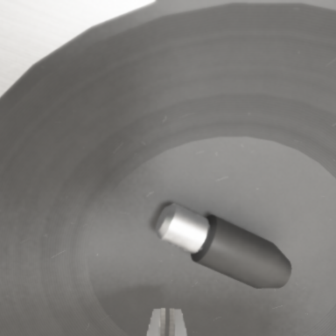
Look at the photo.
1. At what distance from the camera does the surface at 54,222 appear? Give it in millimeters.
95 millimeters
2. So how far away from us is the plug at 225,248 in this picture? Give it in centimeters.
8.9 centimeters
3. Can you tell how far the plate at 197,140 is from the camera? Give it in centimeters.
9.2 centimeters
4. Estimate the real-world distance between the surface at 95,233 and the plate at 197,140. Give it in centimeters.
4.4 centimeters
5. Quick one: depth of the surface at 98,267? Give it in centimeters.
10.8 centimeters
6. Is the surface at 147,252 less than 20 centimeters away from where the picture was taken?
yes
